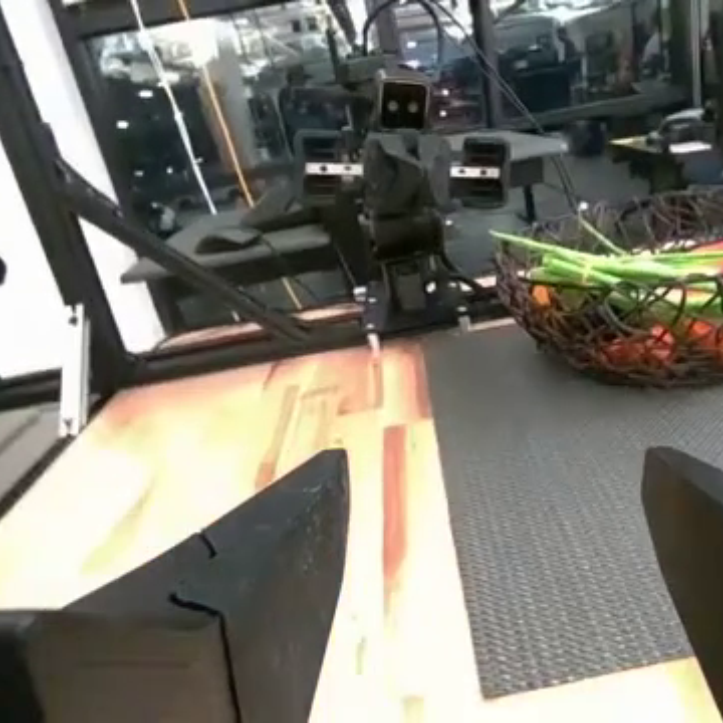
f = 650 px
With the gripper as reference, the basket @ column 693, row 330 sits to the right.
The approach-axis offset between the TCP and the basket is 37.2 cm.
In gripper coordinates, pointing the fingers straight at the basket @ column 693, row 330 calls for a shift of 17.7 cm to the right and 9.4 cm down.
